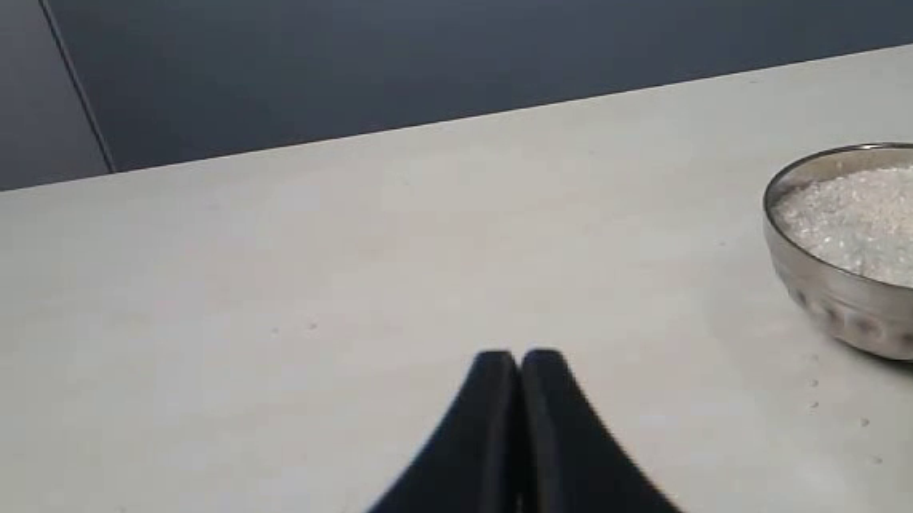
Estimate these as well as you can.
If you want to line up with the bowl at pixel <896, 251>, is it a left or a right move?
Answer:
right
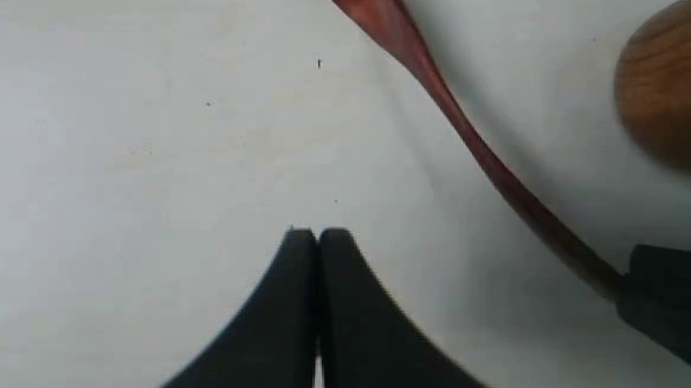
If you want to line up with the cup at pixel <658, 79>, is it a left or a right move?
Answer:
right
